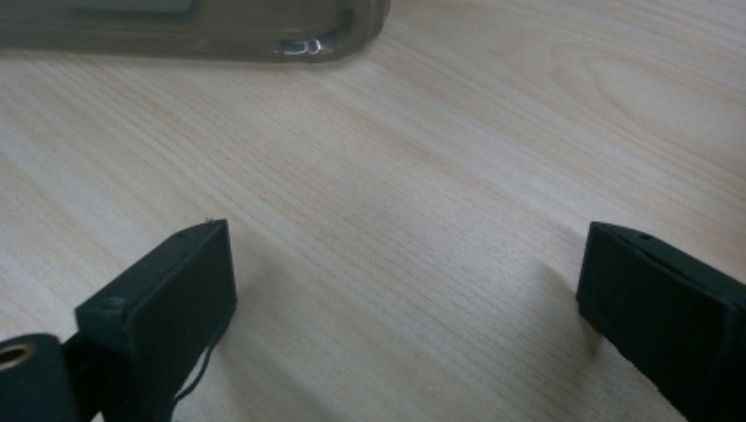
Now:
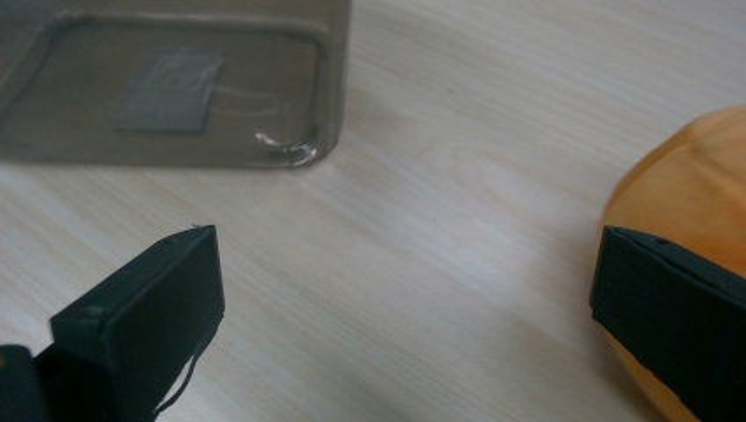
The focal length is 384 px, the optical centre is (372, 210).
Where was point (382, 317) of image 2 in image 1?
[451, 283]
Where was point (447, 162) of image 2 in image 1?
[546, 62]
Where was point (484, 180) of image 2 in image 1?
[605, 87]
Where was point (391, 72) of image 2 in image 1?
out of view
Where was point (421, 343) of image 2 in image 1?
[518, 329]
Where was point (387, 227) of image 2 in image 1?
[457, 148]
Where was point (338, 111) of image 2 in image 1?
out of view
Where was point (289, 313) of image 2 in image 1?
[299, 269]
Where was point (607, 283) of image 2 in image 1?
on the gripper
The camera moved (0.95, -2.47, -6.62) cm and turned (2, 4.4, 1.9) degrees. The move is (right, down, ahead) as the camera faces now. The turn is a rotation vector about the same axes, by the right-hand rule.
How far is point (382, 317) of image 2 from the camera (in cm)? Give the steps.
In image 1: (451, 283)
Lens distortion: small
With the camera's turn undone = (451, 283) rotated by (-2, -4.4, -1.9) degrees = (424, 294)
Shift in x = 424 - 382 = 42 px
Pixels from centre = 424 - 372 = 52 px
Depth = (focal length × move right - pixels from centre × move ahead) / shift = (384 × 0.95 - 52 × (-6.62)) / 42 = (364.8 - (-344.24)) / 42 = 709.04 / 42 = 16.9 cm
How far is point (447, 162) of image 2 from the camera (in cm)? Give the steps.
In image 1: (546, 62)
Lens distortion: small
With the camera's turn undone = (546, 62) rotated by (-2, -4.4, -1.9) degrees = (505, 76)
Shift in y = 76 - 162 = -86 px
Pixels from centre = 76 - 210 = -134 px
Depth = (focal length × move down - pixels from centre × move ahead) / shift = (384 × (-2.47) - (-134) × (-6.62)) / (-86) = (-948.48 - 887.08) / (-86) = -1835.56 / (-86) = 21.3 cm
